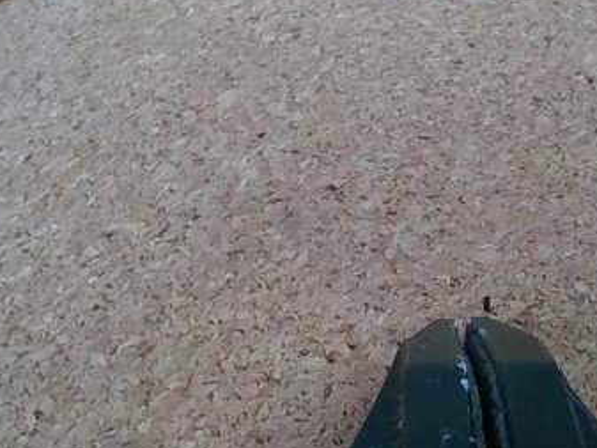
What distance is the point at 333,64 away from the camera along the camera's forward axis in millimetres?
158

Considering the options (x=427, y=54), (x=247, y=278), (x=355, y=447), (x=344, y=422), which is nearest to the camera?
(x=355, y=447)

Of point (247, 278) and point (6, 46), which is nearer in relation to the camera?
point (247, 278)

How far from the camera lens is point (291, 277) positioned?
4.75 inches

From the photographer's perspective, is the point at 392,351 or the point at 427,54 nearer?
the point at 392,351

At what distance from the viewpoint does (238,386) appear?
0.108 metres

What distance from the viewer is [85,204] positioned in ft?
0.462

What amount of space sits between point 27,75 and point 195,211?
65 mm

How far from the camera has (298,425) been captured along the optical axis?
4.01 inches

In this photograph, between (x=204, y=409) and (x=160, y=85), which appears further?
(x=160, y=85)

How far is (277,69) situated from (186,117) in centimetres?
2.3

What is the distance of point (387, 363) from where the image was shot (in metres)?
0.104

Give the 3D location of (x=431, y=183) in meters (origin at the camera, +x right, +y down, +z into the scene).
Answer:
(0.025, -0.008, 0.130)

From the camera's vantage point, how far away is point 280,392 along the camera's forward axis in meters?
0.106

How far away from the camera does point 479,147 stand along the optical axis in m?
0.134

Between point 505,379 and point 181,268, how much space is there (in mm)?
65

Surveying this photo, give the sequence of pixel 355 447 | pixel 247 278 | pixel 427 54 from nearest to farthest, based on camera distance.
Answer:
1. pixel 355 447
2. pixel 247 278
3. pixel 427 54

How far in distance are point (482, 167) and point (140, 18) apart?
98mm

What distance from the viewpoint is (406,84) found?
0.150 metres

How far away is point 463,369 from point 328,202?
53 millimetres

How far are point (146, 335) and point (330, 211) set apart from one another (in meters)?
0.039

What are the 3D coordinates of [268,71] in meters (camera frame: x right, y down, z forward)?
(-0.006, -0.033, 0.160)

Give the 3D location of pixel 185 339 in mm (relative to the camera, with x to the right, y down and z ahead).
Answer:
(-18, 19, 116)
